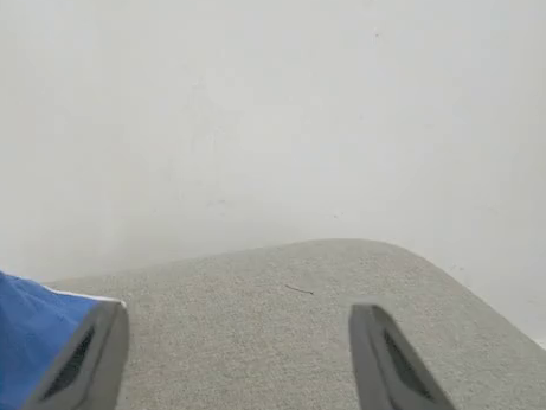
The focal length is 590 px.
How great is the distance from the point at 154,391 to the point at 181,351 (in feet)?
0.121

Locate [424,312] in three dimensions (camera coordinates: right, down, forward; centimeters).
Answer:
(9.7, 6.9, 37.8)

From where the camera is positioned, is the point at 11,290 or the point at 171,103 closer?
the point at 11,290

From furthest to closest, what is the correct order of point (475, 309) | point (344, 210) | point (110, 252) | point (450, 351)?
point (344, 210)
point (110, 252)
point (475, 309)
point (450, 351)

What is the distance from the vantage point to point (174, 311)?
1.192 ft

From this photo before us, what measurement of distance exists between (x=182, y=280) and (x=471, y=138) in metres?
0.356

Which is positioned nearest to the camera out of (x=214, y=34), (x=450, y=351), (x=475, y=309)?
(x=450, y=351)

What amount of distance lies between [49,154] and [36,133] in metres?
0.021

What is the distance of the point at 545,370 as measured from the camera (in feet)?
1.097

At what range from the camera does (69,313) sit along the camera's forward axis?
28.7 cm

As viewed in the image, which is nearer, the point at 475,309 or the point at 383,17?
the point at 475,309

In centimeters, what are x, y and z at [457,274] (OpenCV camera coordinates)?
(21.1, 8.1, 68.3)

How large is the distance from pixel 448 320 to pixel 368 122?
24.8 cm

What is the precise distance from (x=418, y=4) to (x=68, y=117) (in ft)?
1.050

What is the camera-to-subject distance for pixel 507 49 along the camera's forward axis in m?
0.584

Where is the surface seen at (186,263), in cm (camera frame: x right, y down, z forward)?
(-6.5, 4.4, 43.3)

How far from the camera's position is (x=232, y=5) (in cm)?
48.8

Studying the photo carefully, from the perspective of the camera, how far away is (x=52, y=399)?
8.3 centimetres

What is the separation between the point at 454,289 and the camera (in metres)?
0.423

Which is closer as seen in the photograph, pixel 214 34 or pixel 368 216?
pixel 214 34

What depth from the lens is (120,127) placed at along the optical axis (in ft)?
1.632

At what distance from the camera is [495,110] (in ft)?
1.997

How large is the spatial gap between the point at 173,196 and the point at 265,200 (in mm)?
90
